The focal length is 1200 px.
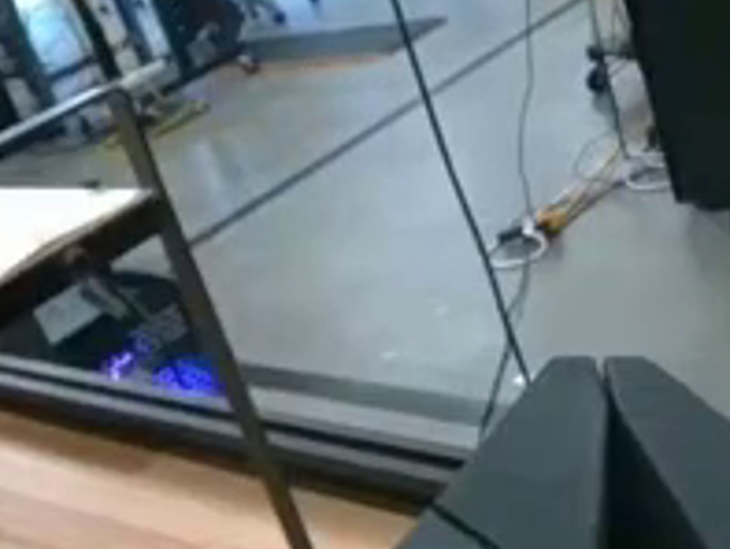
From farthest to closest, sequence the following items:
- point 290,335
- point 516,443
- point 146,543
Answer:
point 290,335
point 146,543
point 516,443

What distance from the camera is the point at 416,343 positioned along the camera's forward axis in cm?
255.2

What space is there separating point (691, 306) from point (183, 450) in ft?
6.445

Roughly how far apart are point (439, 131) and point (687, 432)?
10.858 ft

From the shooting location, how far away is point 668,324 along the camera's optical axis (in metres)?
2.296

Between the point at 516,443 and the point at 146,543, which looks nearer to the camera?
the point at 516,443

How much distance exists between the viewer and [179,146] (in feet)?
14.007

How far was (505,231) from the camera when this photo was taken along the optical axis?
2896mm

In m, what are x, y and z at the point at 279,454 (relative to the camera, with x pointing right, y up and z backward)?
(-0.030, -0.067, -0.460)

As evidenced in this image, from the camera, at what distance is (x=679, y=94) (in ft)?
8.463

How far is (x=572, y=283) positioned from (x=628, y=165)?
1.869 feet

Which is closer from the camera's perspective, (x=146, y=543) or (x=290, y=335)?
(x=146, y=543)

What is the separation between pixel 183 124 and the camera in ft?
14.747

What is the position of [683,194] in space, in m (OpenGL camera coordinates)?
(0.744, 0.185, -2.712)

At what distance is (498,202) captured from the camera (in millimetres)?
3069

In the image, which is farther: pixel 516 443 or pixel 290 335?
pixel 290 335

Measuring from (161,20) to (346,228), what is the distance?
163.1cm

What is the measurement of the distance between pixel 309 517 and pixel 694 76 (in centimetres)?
229.3

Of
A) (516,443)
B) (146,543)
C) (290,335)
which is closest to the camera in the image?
(516,443)

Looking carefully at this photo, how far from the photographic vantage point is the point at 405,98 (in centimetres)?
397.0

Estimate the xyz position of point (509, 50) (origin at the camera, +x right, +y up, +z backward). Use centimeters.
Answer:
(50.6, 77.7, -406.8)

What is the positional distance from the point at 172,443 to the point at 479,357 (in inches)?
75.98

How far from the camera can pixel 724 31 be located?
96.16 inches
